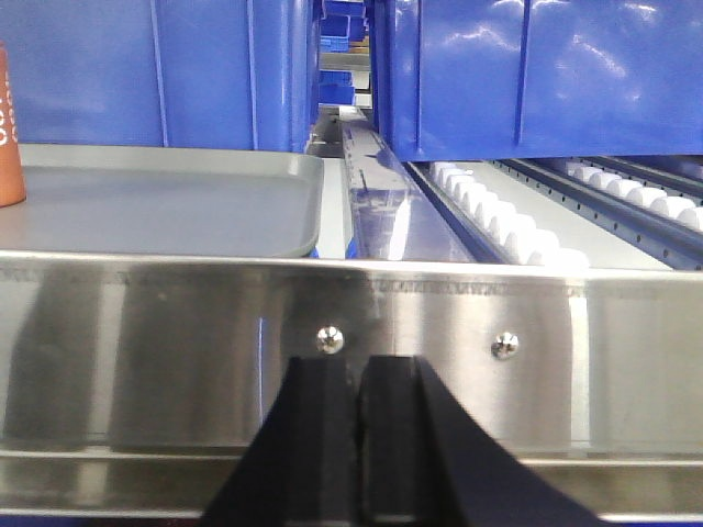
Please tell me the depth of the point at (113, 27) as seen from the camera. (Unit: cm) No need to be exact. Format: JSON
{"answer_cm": 39}
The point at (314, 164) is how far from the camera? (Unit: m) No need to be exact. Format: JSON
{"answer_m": 0.43}
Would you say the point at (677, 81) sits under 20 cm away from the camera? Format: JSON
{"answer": false}
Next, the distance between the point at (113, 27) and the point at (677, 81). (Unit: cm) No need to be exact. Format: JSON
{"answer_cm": 53}
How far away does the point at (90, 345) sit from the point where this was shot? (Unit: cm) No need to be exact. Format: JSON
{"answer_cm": 18}
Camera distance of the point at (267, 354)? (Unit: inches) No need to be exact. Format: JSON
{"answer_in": 7}
